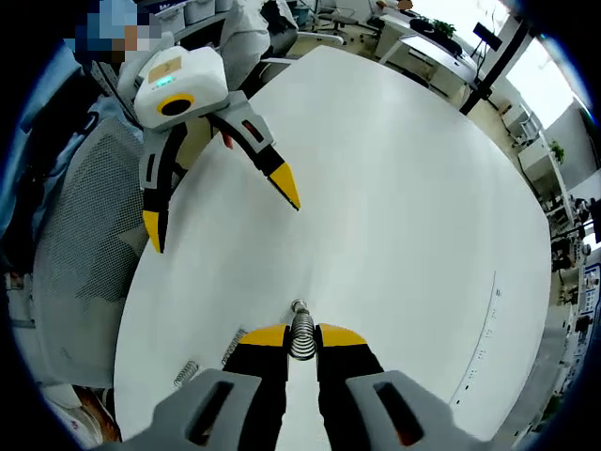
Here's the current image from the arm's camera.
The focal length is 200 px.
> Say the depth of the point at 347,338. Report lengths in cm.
8.6
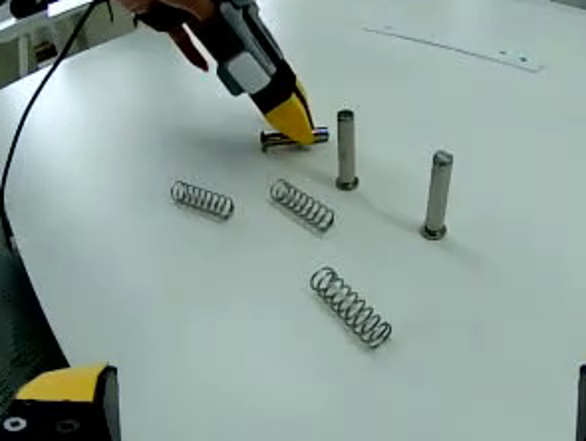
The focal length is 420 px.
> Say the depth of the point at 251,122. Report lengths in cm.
39.8
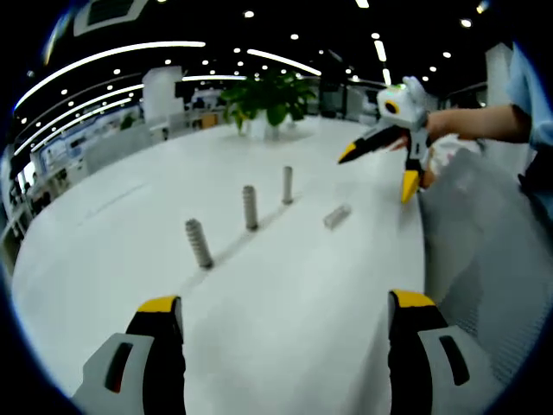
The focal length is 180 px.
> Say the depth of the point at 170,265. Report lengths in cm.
17.5
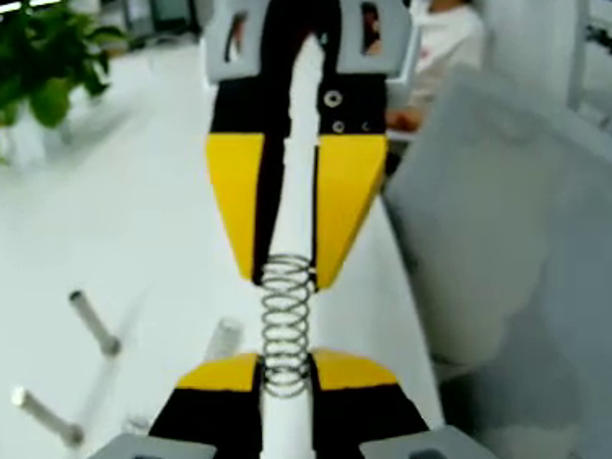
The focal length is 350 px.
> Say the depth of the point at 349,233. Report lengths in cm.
9.9
